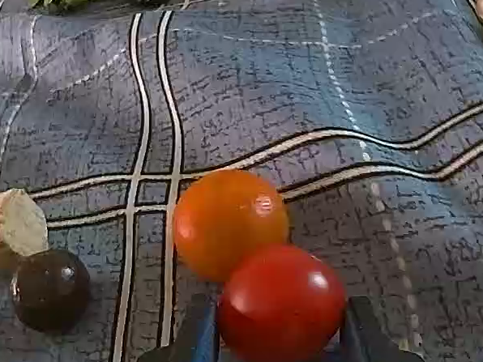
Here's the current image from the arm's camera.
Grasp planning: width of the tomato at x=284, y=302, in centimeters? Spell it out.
Three centimetres

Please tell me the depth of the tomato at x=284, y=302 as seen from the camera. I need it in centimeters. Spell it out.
Eleven centimetres

